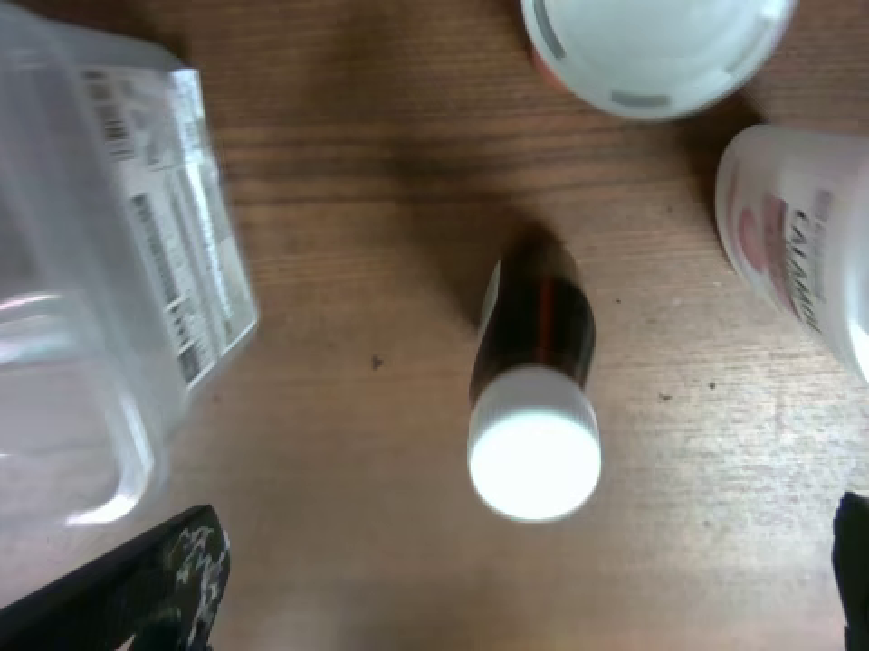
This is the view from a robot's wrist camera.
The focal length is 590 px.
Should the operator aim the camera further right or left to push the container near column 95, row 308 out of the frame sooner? right
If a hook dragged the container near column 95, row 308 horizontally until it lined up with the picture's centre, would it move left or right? right
